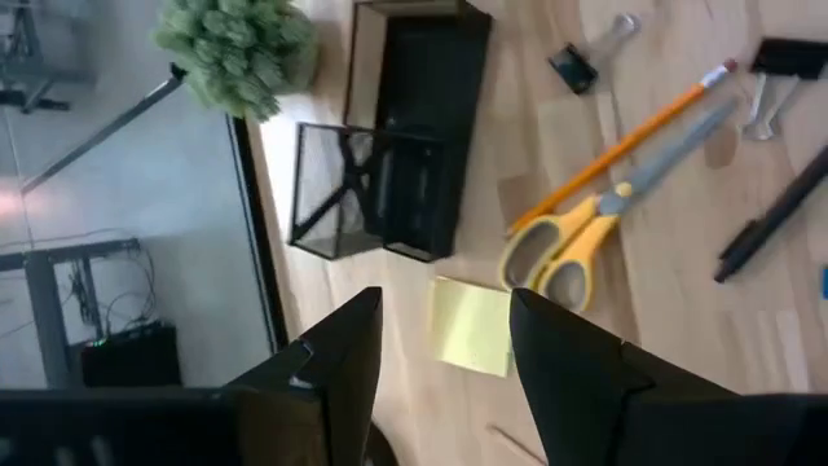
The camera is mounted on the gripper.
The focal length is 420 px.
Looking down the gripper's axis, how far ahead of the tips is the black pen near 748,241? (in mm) 141 millimeters from the fingertips.
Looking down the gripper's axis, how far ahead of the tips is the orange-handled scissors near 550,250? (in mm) 205 millimeters from the fingertips.
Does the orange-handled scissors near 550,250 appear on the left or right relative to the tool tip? Right, as far as I can tell.
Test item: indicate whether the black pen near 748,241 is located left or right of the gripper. Right, that's it.
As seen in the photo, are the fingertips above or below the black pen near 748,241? In the photo, the fingertips are below the black pen near 748,241.
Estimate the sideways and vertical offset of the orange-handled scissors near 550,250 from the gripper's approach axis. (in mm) Shift 93 millimeters to the right and 65 millimeters down.
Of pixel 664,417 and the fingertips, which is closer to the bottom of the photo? Pixel 664,417 is nearer the bottom of the photo than the fingertips.
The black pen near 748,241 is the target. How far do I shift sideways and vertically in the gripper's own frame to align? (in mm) To line the gripper up with the black pen near 748,241 in its own frame, it should move 192 millimeters to the right and 33 millimeters down.
